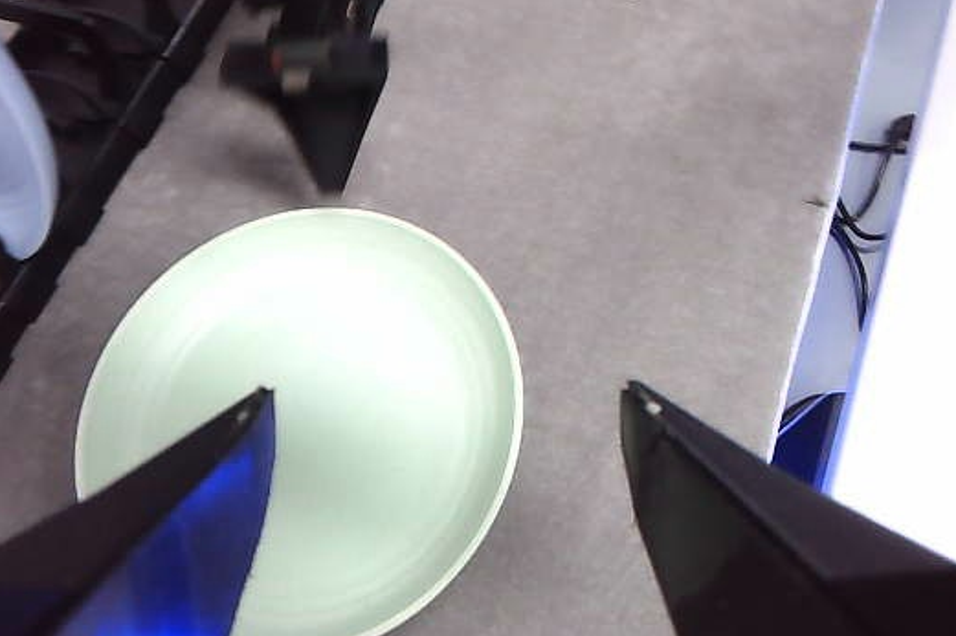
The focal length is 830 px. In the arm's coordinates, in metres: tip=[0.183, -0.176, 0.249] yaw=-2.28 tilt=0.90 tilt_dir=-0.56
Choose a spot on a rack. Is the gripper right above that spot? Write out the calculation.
Rack: pixel (88, 116)
Going straight down, the gripper lands at: (564, 610)
Error right in the image ≈ -0.246 m
Error up in the image ≈ 0.261 m
Image right, in the arm's axes = (cos(yaw), sin(yaw)) = (cos(-2.28), sin(-2.28)) = (-0.651, -0.759)
Image up, in the arm's axes = (-sin(yaw), cos(yaw)) = (0.759, -0.651)
Move = error right · image right + error up · image up = -0.246 · (-0.651, -0.759) + 0.261 · (0.759, -0.651) = (0.358, 0.017) m
Goal = tip + move = (0.183, -0.176) + (0.358, 0.017) = (0.541, -0.159) m
Length of the move = √(0.358² + 0.017²) = 0.358 m
Lined up (within 0.02 m)? 0.358 ≥ 0.02, so no
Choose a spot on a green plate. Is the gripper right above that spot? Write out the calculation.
Green plate: pixel (307, 427)
Going straight down, the gripper lands at: (564, 610)
Error right in the image ≈ -0.114 m
Error up in the image ≈ 0.081 m
Image right, in the arm's axes = (cos(yaw), sin(yaw)) = (cos(-2.28), sin(-2.28)) = (-0.651, -0.759)
Image up, in the arm's axes = (-sin(yaw), cos(yaw)) = (0.759, -0.651)
Move = error right · image right + error up · image up = -0.114 · (-0.651, -0.759) + 0.081 · (0.759, -0.651) = (0.136, 0.034) m
Goal = tip + move = (0.183, -0.176) + (0.136, 0.034) = (0.319, -0.142) m
Length of the move = √(0.136² + 0.034²) = 0.140 m
Lined up (within 0.02 m)? 0.140 ≥ 0.02, so no
